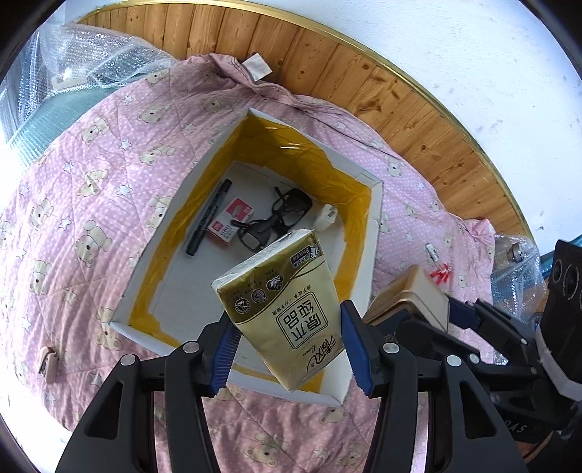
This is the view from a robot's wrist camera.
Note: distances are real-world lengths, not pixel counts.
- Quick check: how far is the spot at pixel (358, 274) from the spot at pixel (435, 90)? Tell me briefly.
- Close to 44.7 centimetres.
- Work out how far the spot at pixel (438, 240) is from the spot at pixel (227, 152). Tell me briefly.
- Somewhere around 55.0 centimetres.
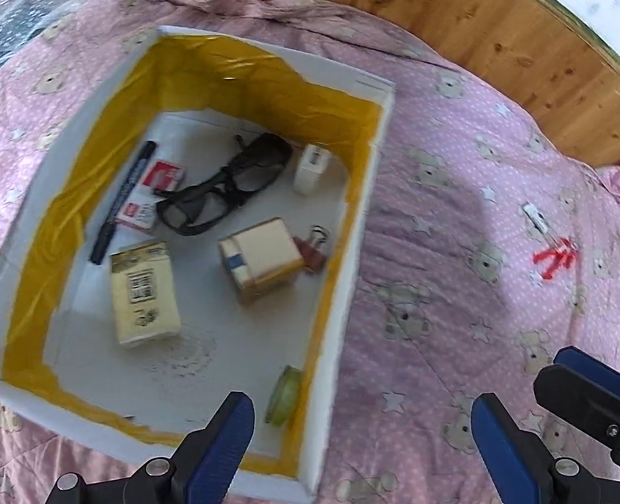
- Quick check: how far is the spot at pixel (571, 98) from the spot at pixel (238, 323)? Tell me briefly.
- Close to 58.8 centimetres.
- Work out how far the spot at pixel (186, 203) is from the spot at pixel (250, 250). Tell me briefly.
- Somewhere around 7.7 centimetres.
